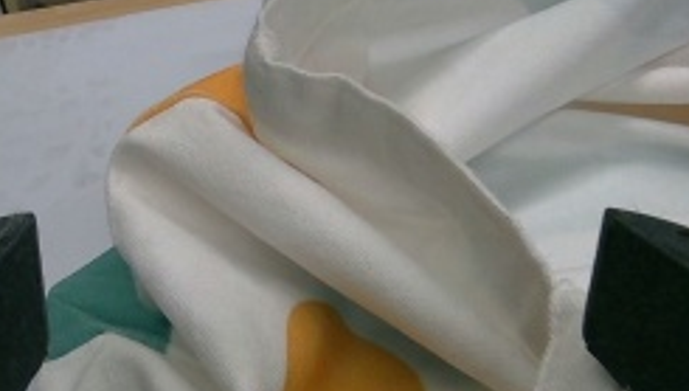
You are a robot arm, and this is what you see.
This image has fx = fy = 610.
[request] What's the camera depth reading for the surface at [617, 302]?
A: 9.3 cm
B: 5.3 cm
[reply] A
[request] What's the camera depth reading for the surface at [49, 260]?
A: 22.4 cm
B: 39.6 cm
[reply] A
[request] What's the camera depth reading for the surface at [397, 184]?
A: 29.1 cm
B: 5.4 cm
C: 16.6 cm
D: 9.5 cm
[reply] C
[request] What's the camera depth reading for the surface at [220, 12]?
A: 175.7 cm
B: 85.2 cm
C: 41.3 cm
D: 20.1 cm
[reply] C
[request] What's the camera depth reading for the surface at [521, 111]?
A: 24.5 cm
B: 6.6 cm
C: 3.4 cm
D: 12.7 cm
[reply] A
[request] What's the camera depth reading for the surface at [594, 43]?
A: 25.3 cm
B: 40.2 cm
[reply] A
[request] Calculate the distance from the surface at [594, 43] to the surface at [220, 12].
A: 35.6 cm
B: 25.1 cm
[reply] B
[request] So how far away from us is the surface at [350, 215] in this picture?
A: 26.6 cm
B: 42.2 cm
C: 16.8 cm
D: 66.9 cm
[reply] C
